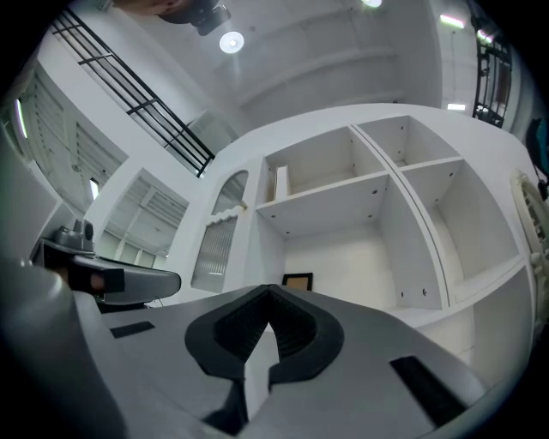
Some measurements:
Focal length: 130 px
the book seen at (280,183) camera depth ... 467 millimetres
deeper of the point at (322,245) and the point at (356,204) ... the point at (322,245)
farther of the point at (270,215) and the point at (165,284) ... the point at (270,215)
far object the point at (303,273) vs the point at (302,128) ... the point at (302,128)
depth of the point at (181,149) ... 1839 millimetres
